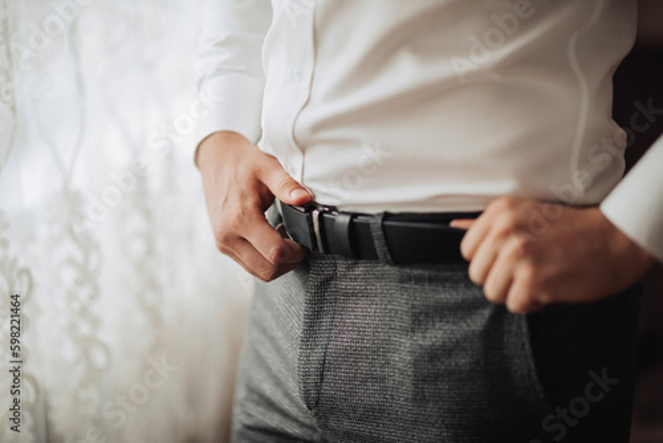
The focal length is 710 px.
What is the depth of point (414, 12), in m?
0.597
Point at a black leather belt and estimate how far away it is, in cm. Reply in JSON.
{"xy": [361, 240], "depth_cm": 63.1}
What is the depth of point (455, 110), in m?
0.602
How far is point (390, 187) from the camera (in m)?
0.635
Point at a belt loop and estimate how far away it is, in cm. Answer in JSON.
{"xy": [379, 239], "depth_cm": 61.3}
